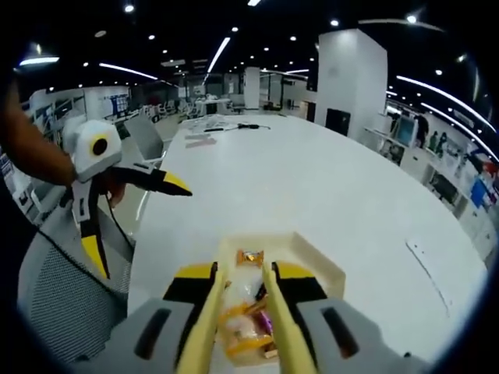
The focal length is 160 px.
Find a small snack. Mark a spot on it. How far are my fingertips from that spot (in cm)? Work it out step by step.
Where the fingertips would meet: pixel (260, 258), depth ~ 12.8 cm
Small snack: pixel (246, 257), depth ~ 24.4 cm
Ahead = object depth - fingertip depth = 24.4 - 12.8 = 11.6 cm
Right of the fingertips ~ -1.1 cm
Down from the fingertips ~ 4.8 cm
Total distance = sqrt(ahead**2 + right**2 + down**2) = sqrt(11.6**2 + (-1.1)**2 + 4.8**2) = 12.6 cm
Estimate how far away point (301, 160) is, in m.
0.60
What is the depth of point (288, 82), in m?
5.15
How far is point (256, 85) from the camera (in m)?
5.37
